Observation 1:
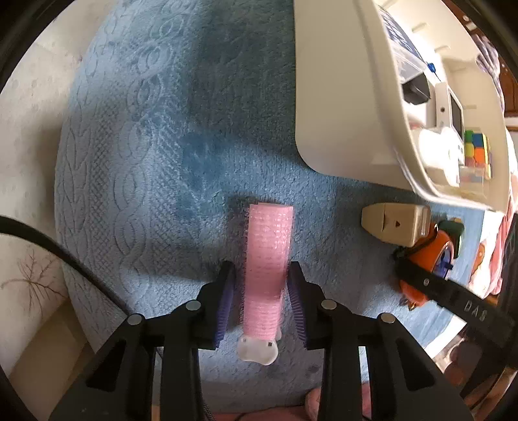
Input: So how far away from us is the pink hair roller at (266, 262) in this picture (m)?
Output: Roughly 0.107 metres
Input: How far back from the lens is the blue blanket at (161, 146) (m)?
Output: Roughly 0.099 metres
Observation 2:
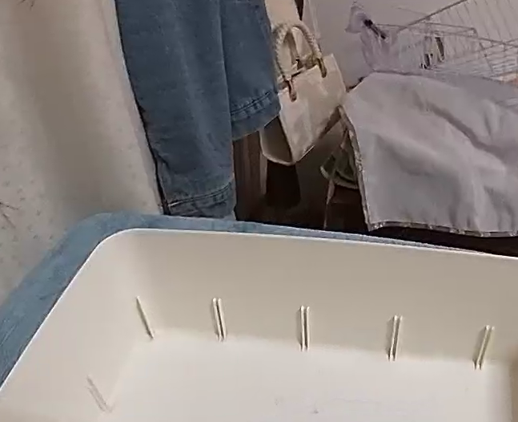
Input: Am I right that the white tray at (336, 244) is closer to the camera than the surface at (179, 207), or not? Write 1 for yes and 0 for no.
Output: 1
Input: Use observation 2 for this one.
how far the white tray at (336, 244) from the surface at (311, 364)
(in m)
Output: Roughly 0.085 metres
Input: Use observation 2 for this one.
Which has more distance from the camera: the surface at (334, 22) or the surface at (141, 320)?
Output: The surface at (334, 22)
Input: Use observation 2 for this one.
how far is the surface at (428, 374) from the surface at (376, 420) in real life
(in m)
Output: Roughly 0.049 metres
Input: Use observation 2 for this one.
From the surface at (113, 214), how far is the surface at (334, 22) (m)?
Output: Roughly 0.609 metres
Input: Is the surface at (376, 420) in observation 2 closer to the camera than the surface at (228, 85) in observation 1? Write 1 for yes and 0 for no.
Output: 0
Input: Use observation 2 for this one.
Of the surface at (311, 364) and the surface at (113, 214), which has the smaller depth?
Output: The surface at (311, 364)
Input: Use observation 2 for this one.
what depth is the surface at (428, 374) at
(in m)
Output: Roughly 0.286 metres
